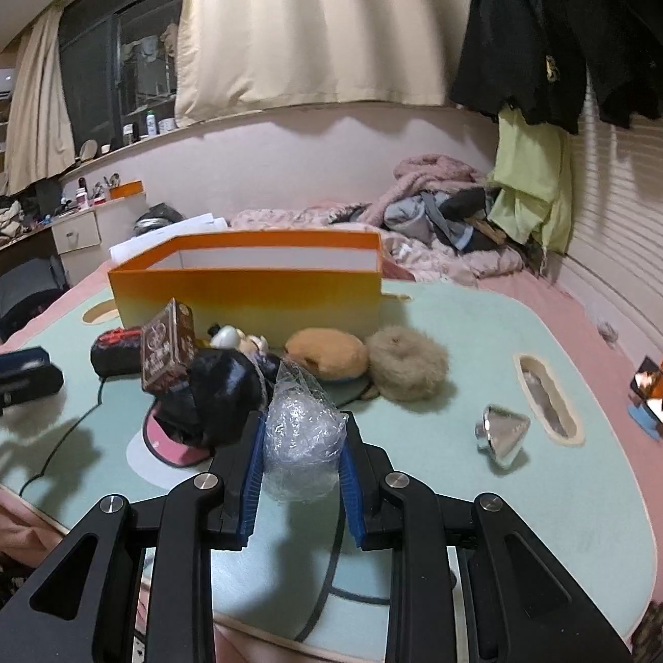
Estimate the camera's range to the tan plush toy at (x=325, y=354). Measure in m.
Around 0.18 meters.
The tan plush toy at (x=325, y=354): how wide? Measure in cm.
I'd estimate 5 centimeters.
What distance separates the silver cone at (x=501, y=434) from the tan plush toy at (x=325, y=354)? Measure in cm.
Around 11 centimeters, point to point.
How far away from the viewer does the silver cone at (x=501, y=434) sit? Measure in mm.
The camera is 130 millimeters from the silver cone at (x=501, y=434).
